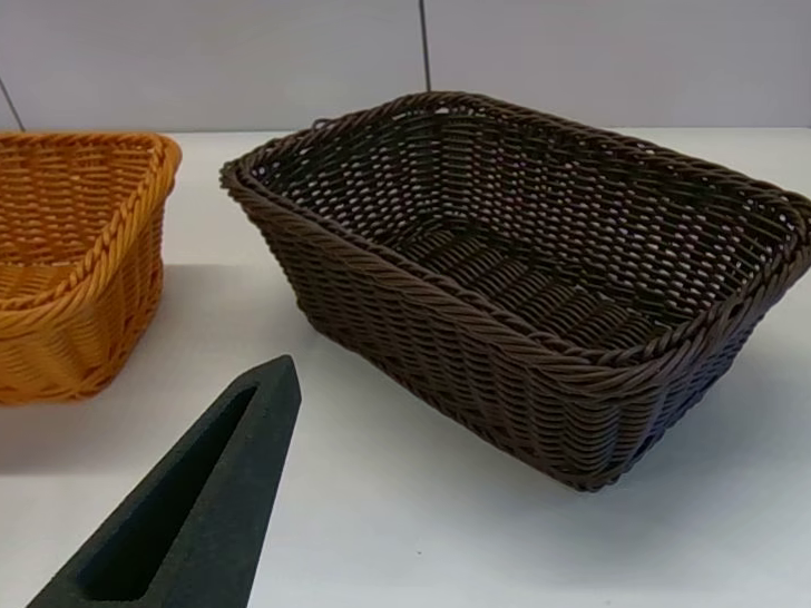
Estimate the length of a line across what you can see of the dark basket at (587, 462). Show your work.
Actual span ≈ 21.3 cm
Edges: (408, 390), (576, 122)
Span in pixels = sqrt((576 - 408)^2 + (390 - 122)^2) = 316 px
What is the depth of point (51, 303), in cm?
38.8
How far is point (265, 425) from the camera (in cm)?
10.9
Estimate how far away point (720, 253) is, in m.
0.445
